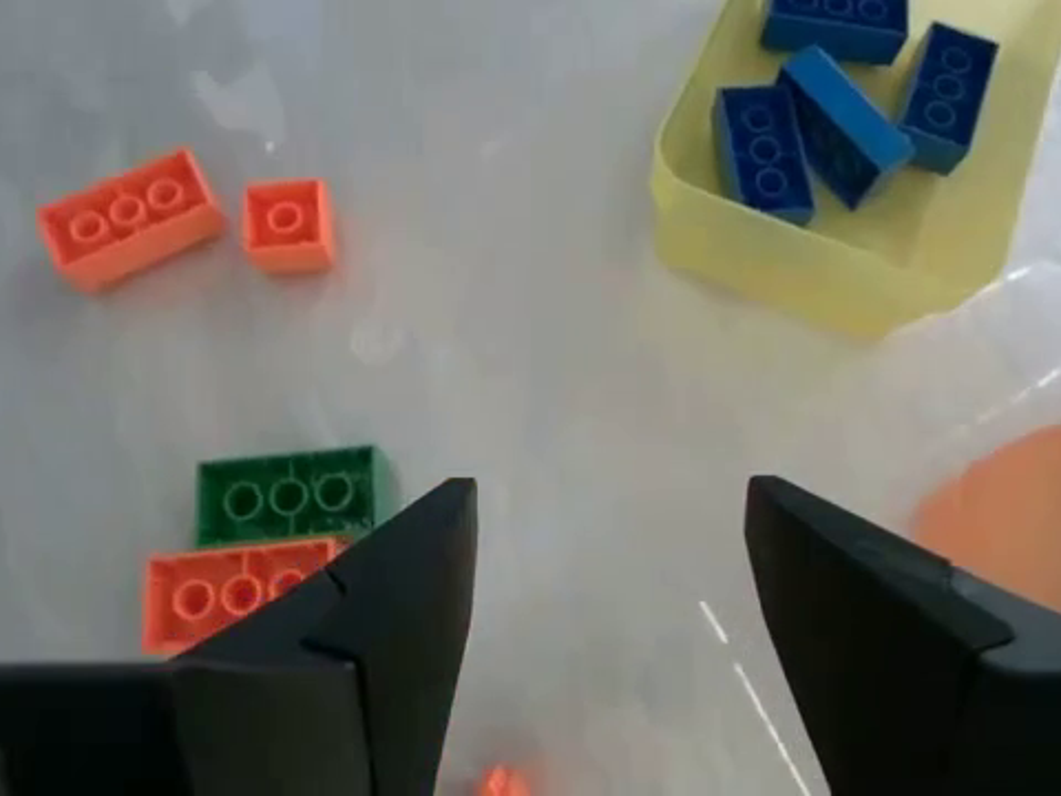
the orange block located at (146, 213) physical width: 36 mm
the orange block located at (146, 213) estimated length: 64 mm
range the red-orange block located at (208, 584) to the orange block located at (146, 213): 152 mm
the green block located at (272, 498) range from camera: 255 mm
